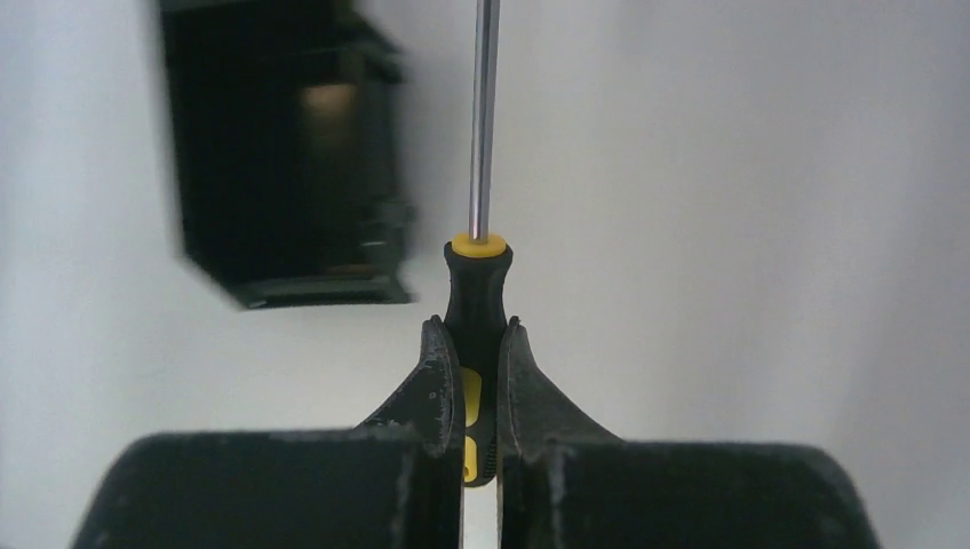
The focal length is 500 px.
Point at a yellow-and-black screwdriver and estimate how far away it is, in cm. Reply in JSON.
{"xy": [476, 252], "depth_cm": 11.8}
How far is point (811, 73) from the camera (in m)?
0.28
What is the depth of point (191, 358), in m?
0.37
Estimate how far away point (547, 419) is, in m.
0.08
